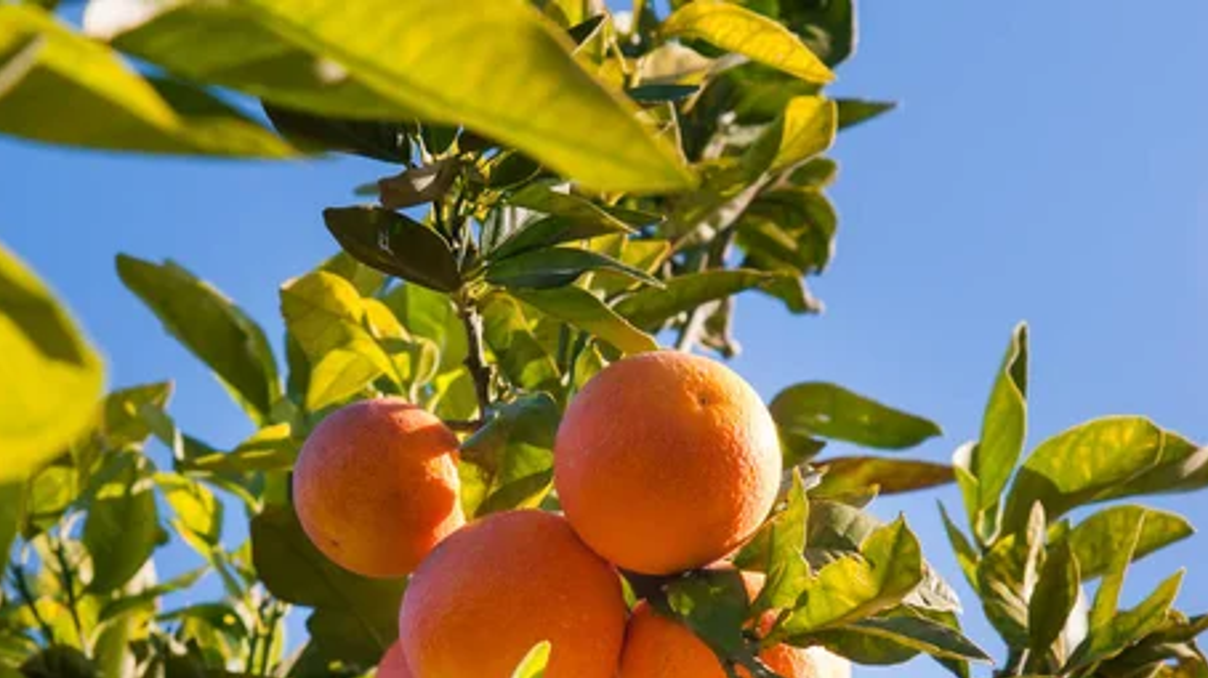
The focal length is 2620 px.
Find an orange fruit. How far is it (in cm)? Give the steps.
Position in the image: (666, 461)
Edge pixels: (560, 495), (775, 429)
Span in pixels = √((775 - 560)² + (495 - 429)²) = 225 px
Actual span ≈ 7.4 cm
Distance = focal length × actual span / span in pixels = 2620 × 7.4 / 225 = 86.2 cm
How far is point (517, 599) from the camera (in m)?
0.86
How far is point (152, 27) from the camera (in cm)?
54.8
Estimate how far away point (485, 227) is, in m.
1.00
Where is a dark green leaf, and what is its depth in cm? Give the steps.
Position in the image: (395, 245)
Edge pixels: (325, 211), (461, 277)
Span in pixels = √((461 - 325)² + (277 - 211)²) = 151 px
Actual span ≈ 5.4 cm
Distance = focal length × actual span / span in pixels = 2620 × 5.4 / 151 = 93.7 cm
